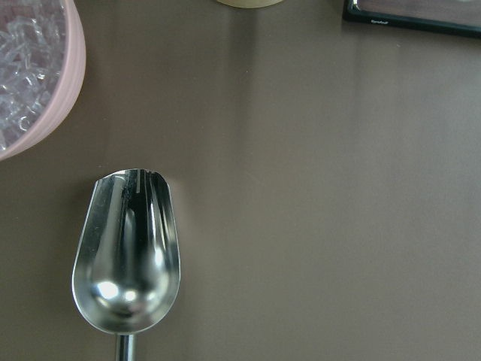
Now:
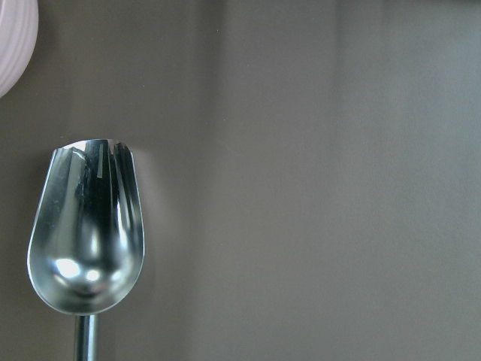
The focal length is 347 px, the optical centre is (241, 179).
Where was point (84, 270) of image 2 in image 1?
[122, 291]
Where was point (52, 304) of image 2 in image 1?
[95, 323]
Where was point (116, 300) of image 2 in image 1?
[154, 320]
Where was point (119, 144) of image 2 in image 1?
[155, 173]
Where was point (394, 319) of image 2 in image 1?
[403, 337]
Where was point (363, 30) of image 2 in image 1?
[379, 74]
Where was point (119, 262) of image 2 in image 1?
[154, 282]
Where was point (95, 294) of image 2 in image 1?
[132, 313]
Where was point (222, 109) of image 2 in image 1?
[249, 143]
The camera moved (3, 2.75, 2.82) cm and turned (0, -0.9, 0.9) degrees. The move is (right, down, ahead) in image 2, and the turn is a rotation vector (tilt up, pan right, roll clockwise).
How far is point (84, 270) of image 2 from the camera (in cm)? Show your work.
Same point in image 1: (122, 291)
Lens distortion: small
Without the rotation = (122, 291) rotated by (0, 0.9, -0.9) degrees = (130, 292)
Parallax in x = 130 - 84 = 46 px
Pixels from centre = 130 - 241 = -111 px
Depth = (focal length * move right - pixels from centre * move ahead) / parallax = (347 * 3 - (-111) * 2.82) / 46 = (1041 - (-313.02)) / 46 = 1354.02 / 46 = 29.4 cm
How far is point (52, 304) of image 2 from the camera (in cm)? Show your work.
Same point in image 1: (95, 323)
Lens distortion: small
Without the rotation = (95, 323) rotated by (0, 0.9, -0.9) degrees = (104, 324)
Parallax in x = 104 - 52 = 52 px
Pixels from centre = 104 - 241 = -137 px
Depth = (focal length * move right - pixels from centre * move ahead) / parallax = (347 * 3 - (-137) * 2.82) / 52 = (1041 - (-386.34)) / 52 = 1427.34 / 52 = 27.4 cm
